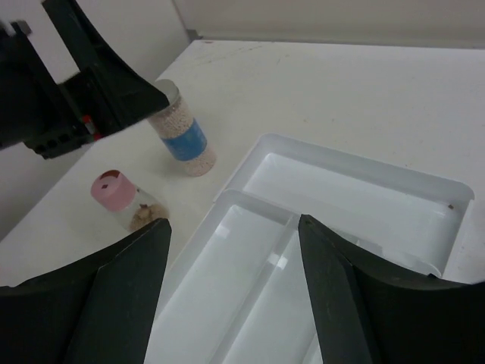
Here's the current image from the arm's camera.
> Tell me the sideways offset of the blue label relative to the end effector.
7.8 centimetres left or so.
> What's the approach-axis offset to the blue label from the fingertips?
24.3 centimetres.
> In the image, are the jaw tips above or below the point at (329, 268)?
The jaw tips appear above the point at (329, 268) in the image.
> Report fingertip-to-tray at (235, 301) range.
approx 23.3 centimetres
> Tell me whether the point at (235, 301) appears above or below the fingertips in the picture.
In the picture, the point at (235, 301) is below the fingertips.
